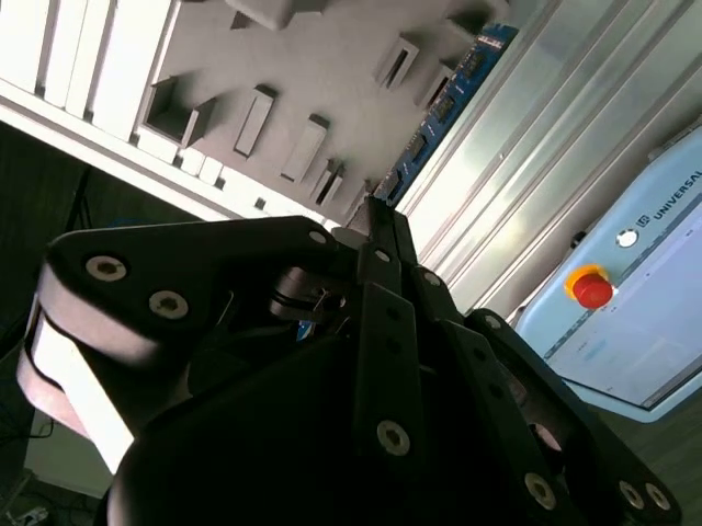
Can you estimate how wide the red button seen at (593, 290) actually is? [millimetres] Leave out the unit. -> 29
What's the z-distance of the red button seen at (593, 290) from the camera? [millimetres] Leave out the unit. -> 356
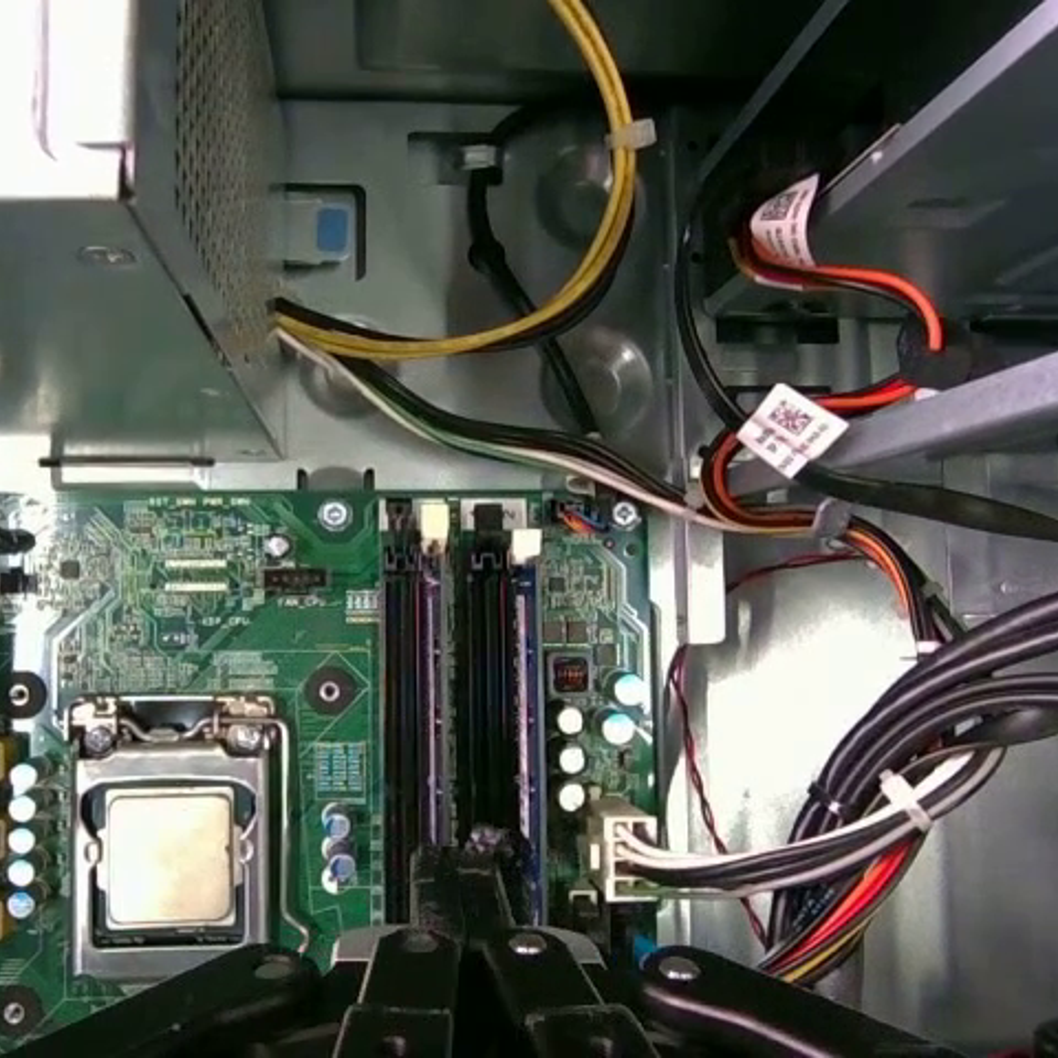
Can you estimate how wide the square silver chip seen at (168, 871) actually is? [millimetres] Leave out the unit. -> 32
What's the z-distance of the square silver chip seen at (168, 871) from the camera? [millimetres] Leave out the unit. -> 205
